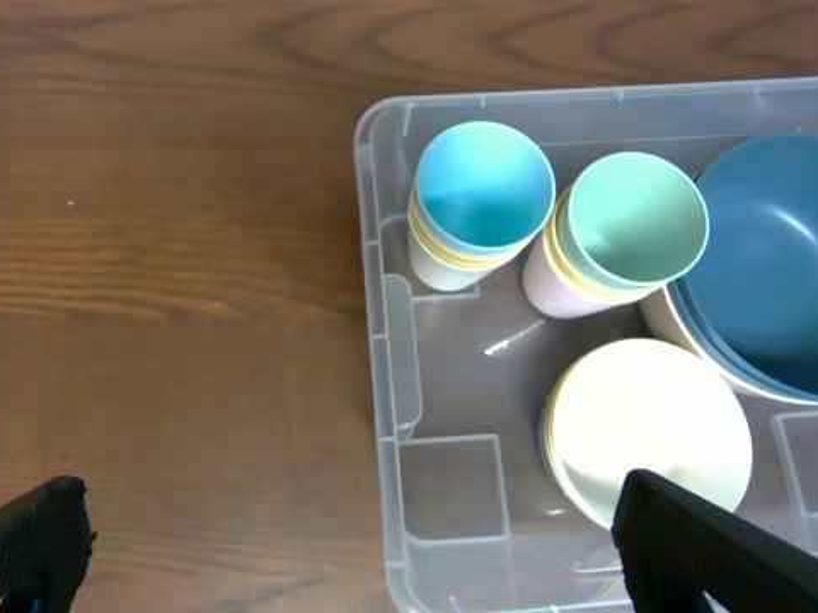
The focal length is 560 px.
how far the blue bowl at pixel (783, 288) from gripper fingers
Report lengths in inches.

16.8

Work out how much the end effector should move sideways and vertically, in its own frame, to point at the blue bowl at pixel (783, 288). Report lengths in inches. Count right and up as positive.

[12.2, -3.3]

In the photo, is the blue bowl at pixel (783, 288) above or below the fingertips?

above

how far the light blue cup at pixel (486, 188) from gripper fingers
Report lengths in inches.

10.7

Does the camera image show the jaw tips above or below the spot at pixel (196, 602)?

above

